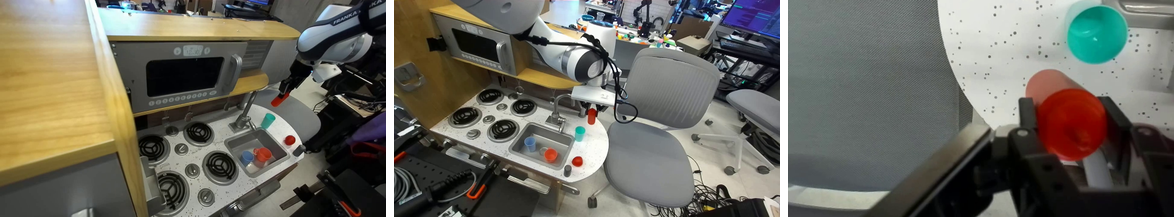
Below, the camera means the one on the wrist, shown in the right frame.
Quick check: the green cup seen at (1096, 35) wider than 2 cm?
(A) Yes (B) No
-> (A) Yes
